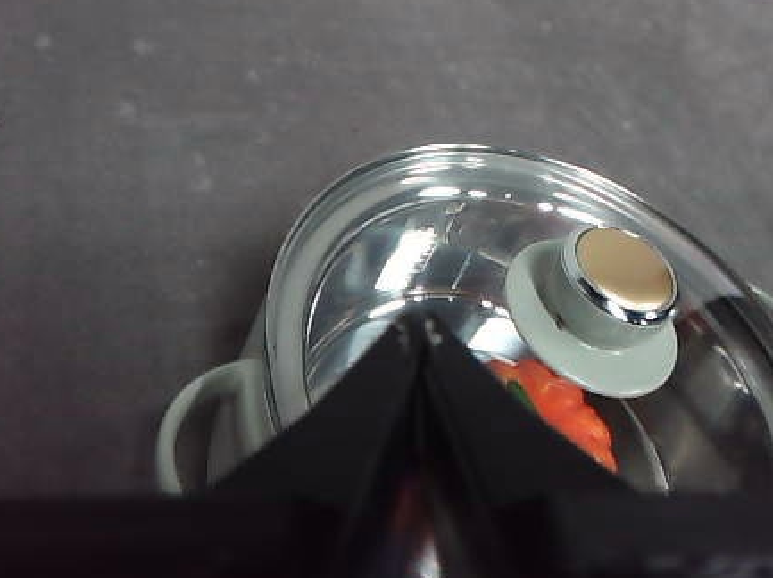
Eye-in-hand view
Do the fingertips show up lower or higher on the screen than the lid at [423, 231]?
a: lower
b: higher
a
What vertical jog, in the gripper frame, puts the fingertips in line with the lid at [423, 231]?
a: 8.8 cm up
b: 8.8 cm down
b
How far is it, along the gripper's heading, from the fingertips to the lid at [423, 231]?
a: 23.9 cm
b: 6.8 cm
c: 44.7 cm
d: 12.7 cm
a
